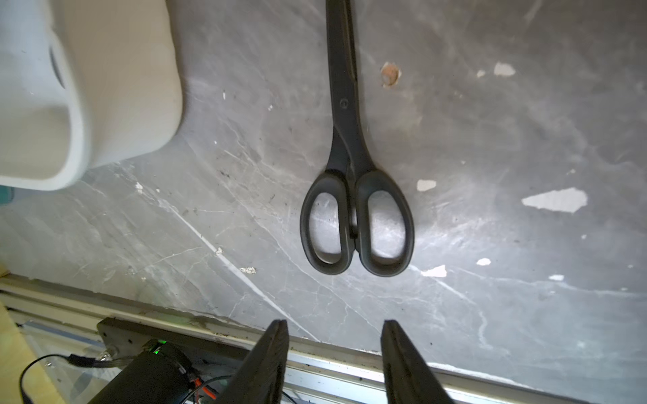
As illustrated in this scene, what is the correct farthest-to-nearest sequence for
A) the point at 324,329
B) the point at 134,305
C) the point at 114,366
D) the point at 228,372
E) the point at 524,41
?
1. the point at 114,366
2. the point at 134,305
3. the point at 228,372
4. the point at 324,329
5. the point at 524,41

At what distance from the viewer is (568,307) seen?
133 mm

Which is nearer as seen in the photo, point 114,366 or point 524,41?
point 524,41

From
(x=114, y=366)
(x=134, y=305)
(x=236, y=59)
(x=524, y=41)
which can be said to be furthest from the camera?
(x=114, y=366)

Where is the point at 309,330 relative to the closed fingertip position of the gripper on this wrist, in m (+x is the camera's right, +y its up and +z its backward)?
(-0.018, -0.047, -0.092)

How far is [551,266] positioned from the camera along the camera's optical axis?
5.02 inches

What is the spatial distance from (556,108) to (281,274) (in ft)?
0.603

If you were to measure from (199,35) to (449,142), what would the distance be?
153 mm

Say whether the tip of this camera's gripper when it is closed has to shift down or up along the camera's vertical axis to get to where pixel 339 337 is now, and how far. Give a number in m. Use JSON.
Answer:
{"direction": "down", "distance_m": 0.050}

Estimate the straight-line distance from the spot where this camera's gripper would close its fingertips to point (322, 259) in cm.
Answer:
6.9

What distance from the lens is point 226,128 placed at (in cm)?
14.8

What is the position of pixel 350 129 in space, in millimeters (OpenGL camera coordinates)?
(11, 37, -123)

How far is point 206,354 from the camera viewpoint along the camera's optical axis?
0.696 ft

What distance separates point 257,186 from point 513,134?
149 millimetres

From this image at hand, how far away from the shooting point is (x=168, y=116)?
0.141 meters

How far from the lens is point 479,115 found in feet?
0.370

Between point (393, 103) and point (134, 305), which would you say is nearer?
point (393, 103)

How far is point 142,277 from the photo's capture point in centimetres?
22.1

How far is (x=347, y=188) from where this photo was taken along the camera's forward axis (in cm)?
13.6

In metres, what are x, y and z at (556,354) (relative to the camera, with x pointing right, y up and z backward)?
(0.143, -0.090, -0.144)

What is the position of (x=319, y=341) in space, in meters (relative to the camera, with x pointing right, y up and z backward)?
(-0.008, -0.107, -0.188)

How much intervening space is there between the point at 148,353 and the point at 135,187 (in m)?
0.151

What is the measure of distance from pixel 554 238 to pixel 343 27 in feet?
0.493

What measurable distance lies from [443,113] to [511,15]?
1.69 inches

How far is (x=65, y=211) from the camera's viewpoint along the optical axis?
8.50 inches

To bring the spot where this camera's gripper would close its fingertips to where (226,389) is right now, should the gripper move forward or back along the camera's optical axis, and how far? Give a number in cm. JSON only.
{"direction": "back", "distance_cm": 3.3}
